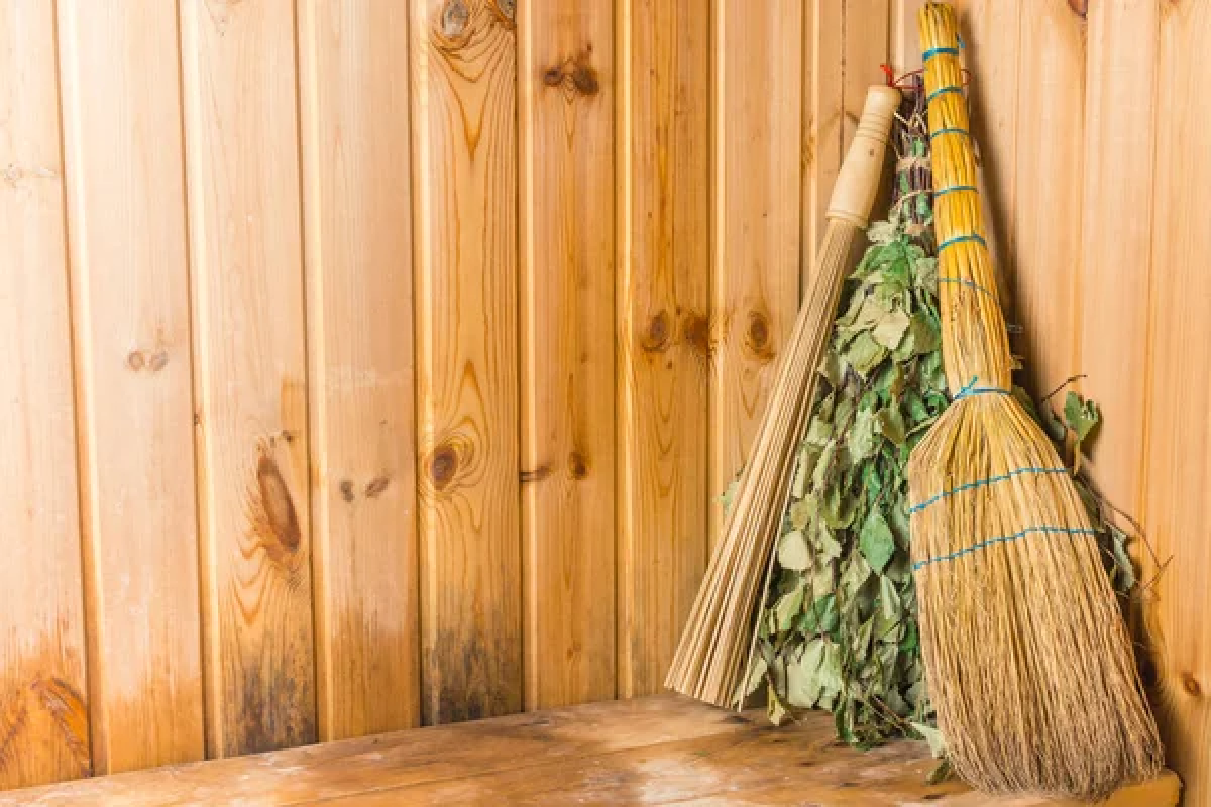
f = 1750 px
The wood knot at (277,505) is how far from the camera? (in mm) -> Close to 1399 mm.
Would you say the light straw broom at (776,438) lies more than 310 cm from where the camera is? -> No.
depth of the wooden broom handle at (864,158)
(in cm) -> Maybe 153.1 cm.
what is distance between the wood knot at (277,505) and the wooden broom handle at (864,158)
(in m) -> Somewhere around 0.587 m.
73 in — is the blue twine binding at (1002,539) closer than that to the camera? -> Yes.
